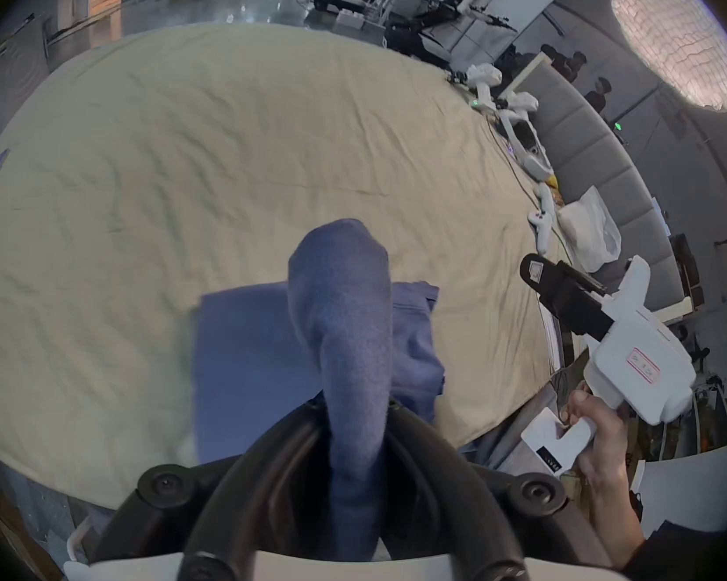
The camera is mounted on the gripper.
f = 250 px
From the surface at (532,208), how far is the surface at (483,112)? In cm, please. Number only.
43.4
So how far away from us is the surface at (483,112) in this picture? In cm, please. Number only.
67.9
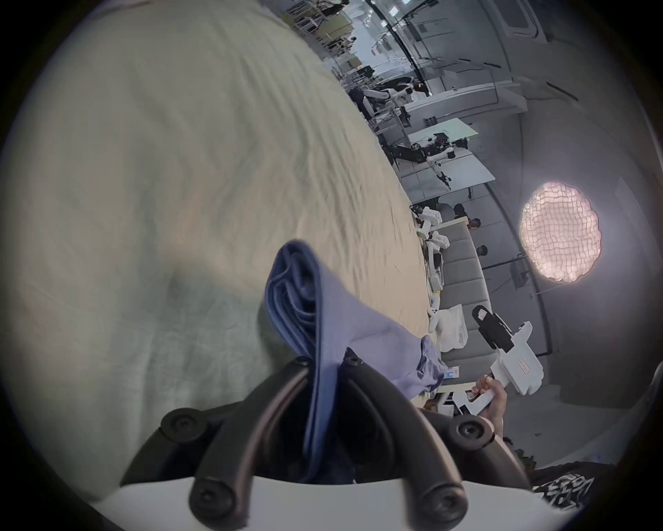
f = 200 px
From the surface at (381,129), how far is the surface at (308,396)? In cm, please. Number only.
420.7
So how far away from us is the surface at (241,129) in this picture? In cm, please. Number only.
13.8
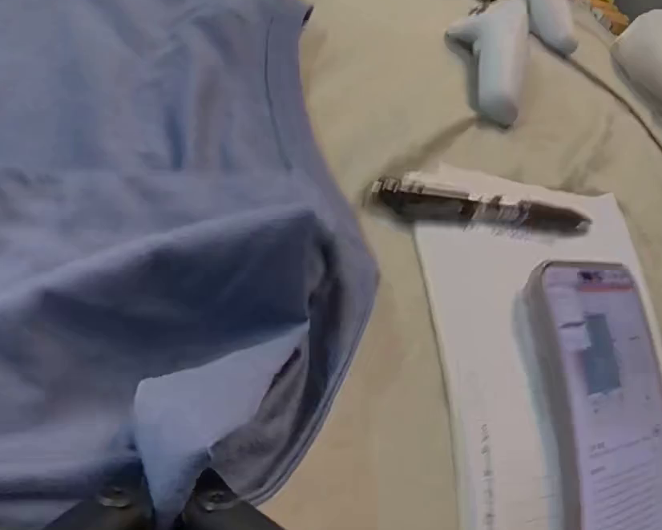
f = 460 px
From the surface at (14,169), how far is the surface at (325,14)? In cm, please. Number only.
25.4
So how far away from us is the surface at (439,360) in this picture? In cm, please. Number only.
19.7
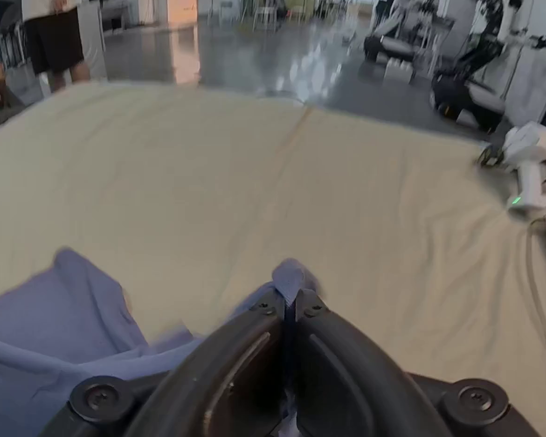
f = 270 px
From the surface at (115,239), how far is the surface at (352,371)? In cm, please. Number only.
37.6
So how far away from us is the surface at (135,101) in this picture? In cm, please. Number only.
66.9
